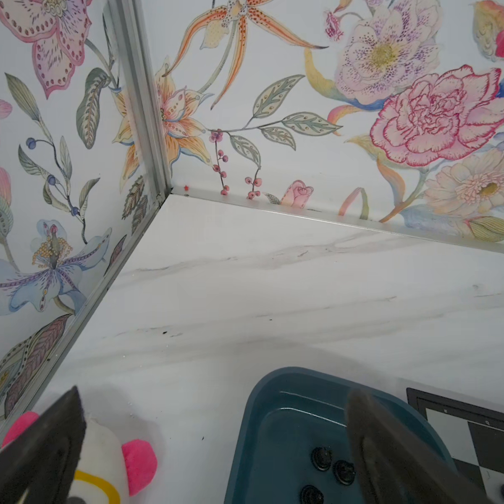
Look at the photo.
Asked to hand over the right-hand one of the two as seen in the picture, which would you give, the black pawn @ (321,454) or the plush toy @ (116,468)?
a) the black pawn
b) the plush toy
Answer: a
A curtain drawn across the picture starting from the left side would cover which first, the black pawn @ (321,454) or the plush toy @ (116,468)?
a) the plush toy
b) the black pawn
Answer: a
